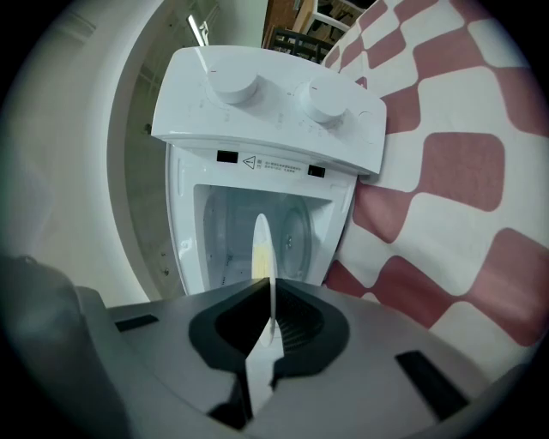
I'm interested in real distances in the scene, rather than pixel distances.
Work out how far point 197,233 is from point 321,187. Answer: 16.9 centimeters
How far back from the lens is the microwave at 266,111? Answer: 9.0 centimeters
